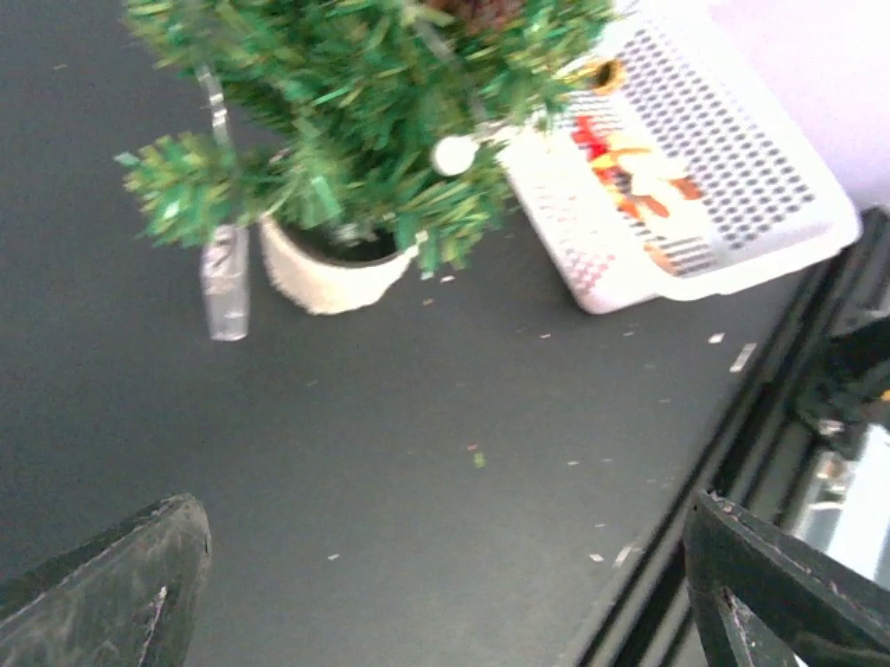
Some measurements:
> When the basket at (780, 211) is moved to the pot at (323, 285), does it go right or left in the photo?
left
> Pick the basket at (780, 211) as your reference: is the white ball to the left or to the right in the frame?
left
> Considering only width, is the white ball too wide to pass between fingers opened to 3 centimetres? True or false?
false
